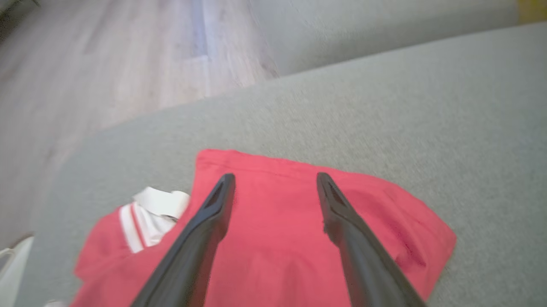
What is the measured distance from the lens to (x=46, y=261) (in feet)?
0.69

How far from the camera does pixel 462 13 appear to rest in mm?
436

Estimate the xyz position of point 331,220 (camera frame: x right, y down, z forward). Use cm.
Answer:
(2.3, 2.3, 8.3)

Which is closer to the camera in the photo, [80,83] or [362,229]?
[362,229]

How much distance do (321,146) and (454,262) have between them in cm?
15.0

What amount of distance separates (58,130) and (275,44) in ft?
3.12

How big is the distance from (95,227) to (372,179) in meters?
0.26

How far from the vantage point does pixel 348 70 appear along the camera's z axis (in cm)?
30.2

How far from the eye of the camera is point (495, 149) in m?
0.20

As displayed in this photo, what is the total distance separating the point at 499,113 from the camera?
0.740ft

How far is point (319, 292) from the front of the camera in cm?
14.1

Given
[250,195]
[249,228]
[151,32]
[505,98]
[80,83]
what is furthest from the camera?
[151,32]

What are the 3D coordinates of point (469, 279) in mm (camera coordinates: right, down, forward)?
(151, 90, 154)

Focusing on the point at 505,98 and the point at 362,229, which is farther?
the point at 505,98

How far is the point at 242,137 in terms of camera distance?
0.25 m

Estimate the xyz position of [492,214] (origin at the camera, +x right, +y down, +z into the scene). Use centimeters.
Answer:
(19.0, 4.4, 17.3)

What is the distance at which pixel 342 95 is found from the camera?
270mm

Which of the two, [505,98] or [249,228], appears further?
[505,98]

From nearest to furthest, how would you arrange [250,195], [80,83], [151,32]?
[250,195]
[80,83]
[151,32]

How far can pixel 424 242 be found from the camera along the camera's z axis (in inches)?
6.10

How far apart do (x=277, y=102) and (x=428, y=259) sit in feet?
0.75

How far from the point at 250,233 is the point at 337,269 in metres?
0.07

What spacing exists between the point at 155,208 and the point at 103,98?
1.01 meters
